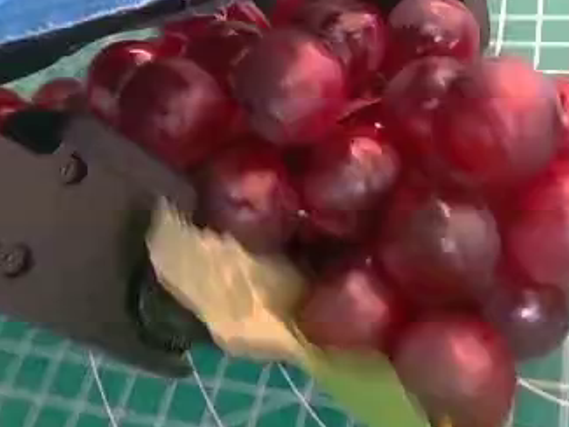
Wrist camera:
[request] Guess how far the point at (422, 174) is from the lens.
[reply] 4.0 in.
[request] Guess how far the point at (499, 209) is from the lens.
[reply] 4.0 in.
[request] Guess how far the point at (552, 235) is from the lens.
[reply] 3.9 in.
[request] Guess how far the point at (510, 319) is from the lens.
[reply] 4.0 in.
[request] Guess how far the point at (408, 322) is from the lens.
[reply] 4.1 in.
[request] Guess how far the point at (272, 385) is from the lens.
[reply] 5.5 in.
